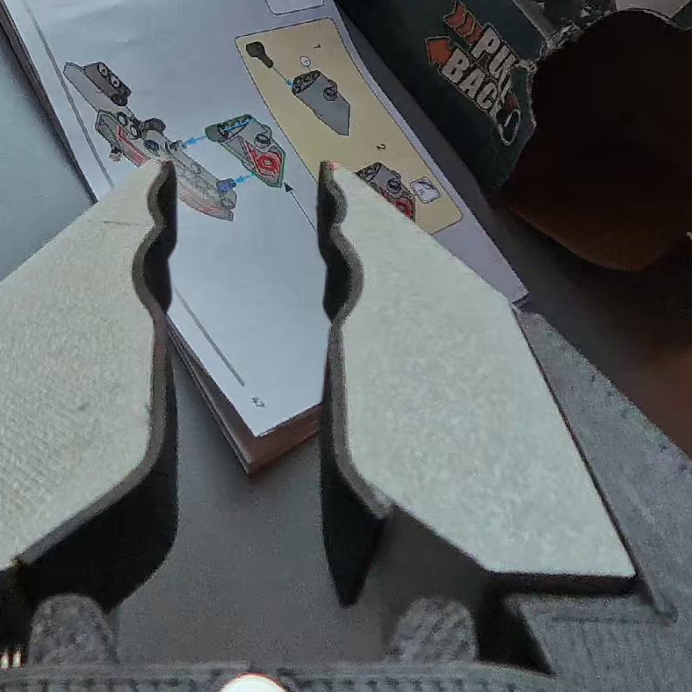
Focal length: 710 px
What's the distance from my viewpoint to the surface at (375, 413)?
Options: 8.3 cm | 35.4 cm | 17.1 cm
8.3 cm
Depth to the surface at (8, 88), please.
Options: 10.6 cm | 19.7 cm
19.7 cm
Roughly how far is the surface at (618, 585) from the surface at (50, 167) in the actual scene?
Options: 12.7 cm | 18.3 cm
18.3 cm
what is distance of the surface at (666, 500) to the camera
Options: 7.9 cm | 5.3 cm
7.9 cm
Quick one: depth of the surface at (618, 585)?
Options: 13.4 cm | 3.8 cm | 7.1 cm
7.1 cm
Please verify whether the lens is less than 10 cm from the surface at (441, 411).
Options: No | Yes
Yes
